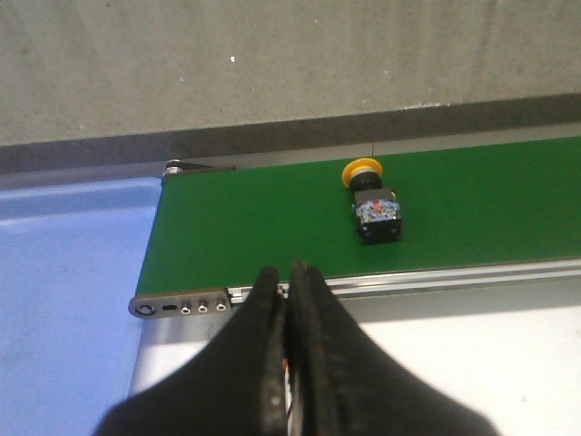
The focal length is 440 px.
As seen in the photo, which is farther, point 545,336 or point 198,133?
point 198,133

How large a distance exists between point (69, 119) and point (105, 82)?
8.9 centimetres

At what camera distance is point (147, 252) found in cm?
39.7

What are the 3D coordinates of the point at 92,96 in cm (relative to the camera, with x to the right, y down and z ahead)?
(-24.9, -12.6, 56.0)

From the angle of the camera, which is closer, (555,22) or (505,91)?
(505,91)

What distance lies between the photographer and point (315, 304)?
0.317 ft

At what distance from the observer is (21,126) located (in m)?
0.519

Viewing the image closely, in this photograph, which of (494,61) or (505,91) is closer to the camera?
(505,91)

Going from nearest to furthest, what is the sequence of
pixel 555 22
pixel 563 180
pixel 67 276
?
pixel 563 180 → pixel 67 276 → pixel 555 22

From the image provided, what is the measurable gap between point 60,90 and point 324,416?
2.030 ft

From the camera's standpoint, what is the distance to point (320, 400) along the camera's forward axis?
0.235ft

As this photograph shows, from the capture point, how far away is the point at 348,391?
66mm

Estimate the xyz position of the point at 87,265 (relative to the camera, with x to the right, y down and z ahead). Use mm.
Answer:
(-218, 72, 479)

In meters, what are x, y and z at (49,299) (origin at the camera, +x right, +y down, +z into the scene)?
(-0.243, 0.102, 0.451)

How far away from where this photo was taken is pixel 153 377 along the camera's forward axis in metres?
0.383

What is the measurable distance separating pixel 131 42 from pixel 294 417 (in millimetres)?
688

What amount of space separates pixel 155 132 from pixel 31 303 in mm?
214

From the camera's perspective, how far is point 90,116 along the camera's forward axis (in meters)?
0.524

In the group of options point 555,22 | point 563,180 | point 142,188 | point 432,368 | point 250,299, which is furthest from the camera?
point 555,22

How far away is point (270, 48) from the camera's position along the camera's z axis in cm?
62.1

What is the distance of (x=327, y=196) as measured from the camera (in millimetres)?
427

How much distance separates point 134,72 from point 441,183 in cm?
42.5

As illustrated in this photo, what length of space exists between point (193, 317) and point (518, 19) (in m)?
0.571
